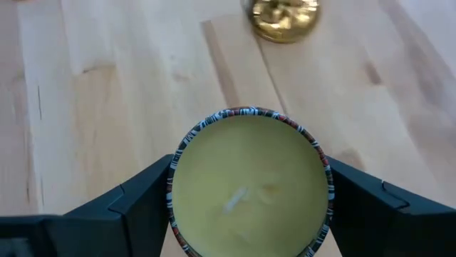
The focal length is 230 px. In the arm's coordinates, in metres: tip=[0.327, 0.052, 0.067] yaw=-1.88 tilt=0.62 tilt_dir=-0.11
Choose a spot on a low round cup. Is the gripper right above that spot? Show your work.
Low round cup: at (249, 182)
Where the gripper would land: (249, 166)
Error right in the picture ≈ 0.001 m
Error up in the picture ≈ -0.008 m
Picture right, in the arm's axes = (cos(yaw), sin(yaw)) = (cos(-1.88), sin(-1.88)) = (-0.304, -0.953)
Picture up, in the arm's axes = (-sin(yaw), cos(yaw)) = (0.953, -0.304)
Move = error right × picture right + error up × picture up = 0.001 × (-0.304, -0.953) + (-0.008) × (0.953, -0.304) = (-0.008, 0.001) m
New position = tip + move = (0.327, 0.052) + (-0.008, 0.001) = (0.319, 0.053) m
Length of the move = √((-0.008)² + 0.001²) = 0.008 m
Lined up (within 0.02 m)? 0.008 < 0.02, so yes
